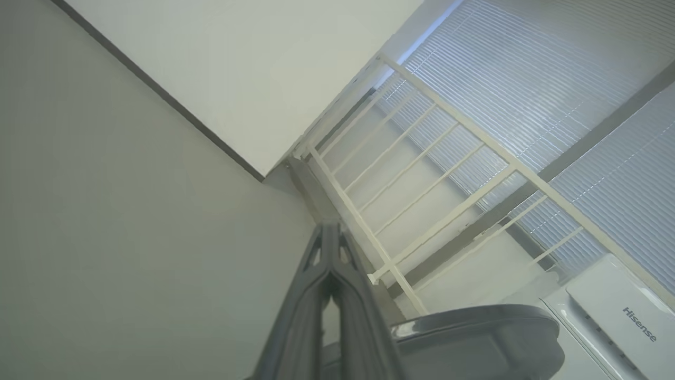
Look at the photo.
Depth of the spot at pixel (x=360, y=42) from the viewer (cm)? Return JSON. -> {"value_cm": 101.9}
Find the depth of the spot at pixel (x=343, y=75). Report lengths in cm. Return JSON. -> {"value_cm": 107.8}
Calculate the distance from the spot at pixel (x=343, y=75) to the spot at pixel (x=360, y=42). Report lengths in cm. Return JSON. -> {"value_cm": 14.3}
